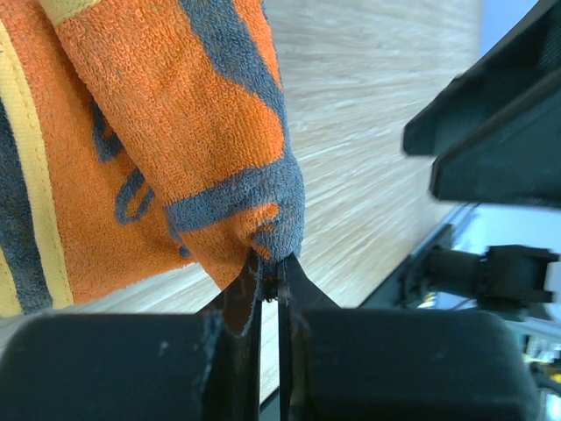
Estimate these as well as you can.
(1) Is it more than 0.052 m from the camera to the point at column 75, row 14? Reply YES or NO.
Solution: YES.
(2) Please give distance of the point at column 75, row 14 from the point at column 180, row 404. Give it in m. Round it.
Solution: 0.12 m.
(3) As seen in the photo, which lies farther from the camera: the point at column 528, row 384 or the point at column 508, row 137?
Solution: The point at column 508, row 137.
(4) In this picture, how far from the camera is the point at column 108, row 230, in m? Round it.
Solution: 0.13 m.
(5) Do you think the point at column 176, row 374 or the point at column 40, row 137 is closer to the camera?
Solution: The point at column 176, row 374.
